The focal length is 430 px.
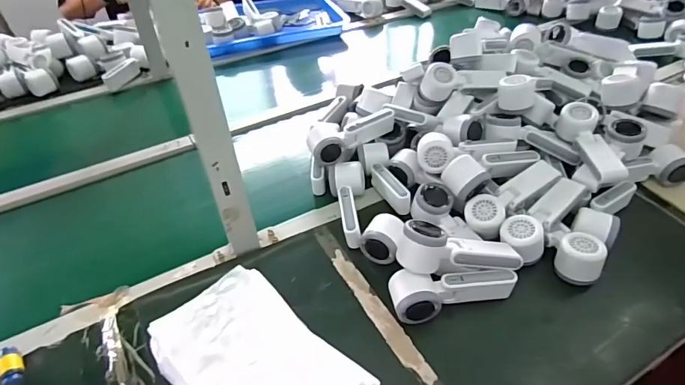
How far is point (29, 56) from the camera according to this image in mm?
1096

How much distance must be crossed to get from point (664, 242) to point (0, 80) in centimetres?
142.5

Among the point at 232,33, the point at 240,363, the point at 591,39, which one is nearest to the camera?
the point at 240,363

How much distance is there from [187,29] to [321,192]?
0.391m

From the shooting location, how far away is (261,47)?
120.5 cm

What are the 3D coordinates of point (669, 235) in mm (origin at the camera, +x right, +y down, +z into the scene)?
(537, 71, 701)

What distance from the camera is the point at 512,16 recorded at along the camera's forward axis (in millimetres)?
1327

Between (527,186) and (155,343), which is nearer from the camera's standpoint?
(155,343)

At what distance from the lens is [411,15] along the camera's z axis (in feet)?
4.551

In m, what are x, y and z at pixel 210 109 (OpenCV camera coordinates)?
(-0.152, -0.095, 0.492)

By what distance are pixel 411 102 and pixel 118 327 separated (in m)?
0.633

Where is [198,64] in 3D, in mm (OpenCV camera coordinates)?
(-153, -136, 453)

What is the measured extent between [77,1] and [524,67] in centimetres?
141.5

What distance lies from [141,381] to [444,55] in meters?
0.756

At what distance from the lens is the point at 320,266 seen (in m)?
0.634

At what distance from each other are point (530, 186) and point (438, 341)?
0.288 metres

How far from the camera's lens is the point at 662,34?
1.123 m

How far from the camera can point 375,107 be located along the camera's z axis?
2.701 ft

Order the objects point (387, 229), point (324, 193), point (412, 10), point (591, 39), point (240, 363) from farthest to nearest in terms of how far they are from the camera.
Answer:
point (412, 10) → point (591, 39) → point (324, 193) → point (387, 229) → point (240, 363)

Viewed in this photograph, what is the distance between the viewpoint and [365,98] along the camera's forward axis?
836mm

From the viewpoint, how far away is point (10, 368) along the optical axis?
1.698 ft

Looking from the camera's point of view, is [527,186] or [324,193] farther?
[324,193]
